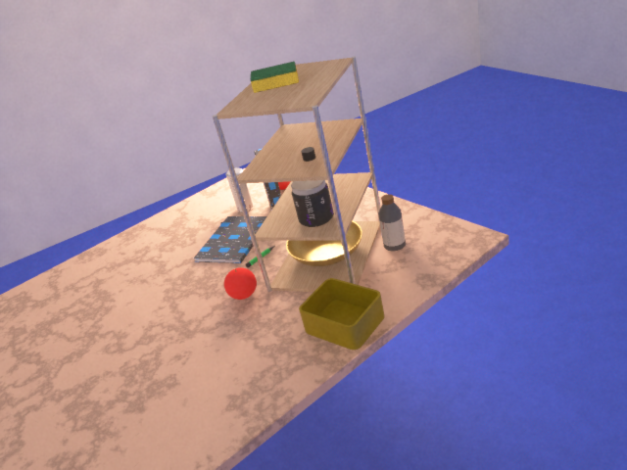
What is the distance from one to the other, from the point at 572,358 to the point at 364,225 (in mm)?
1034

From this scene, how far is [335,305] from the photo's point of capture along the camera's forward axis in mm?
1269

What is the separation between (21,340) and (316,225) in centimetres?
82.0

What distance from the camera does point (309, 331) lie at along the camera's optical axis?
47.38 inches

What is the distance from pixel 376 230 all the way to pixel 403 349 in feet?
2.88

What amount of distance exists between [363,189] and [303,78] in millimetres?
313

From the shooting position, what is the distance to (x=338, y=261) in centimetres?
136.1

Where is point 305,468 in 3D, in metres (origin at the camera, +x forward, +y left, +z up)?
(1.848, 0.028, -0.775)

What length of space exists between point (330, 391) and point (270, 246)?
2.658ft

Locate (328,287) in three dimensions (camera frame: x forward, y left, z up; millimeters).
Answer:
(1264, -34, -119)

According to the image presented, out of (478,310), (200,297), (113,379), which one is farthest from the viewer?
(478,310)

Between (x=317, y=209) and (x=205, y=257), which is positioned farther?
(x=205, y=257)

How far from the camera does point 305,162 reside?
4.004 ft

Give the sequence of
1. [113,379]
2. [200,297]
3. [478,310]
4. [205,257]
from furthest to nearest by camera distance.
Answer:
[478,310], [205,257], [200,297], [113,379]

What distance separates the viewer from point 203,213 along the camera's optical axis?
1.80 meters

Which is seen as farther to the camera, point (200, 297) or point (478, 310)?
point (478, 310)

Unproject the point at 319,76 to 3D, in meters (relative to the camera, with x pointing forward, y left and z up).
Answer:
(1.213, -0.014, 0.344)

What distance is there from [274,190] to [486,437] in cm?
105.0

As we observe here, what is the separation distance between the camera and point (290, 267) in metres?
1.43

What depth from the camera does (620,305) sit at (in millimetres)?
2166

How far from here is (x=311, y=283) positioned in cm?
135.1

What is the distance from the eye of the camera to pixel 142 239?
68.50 inches
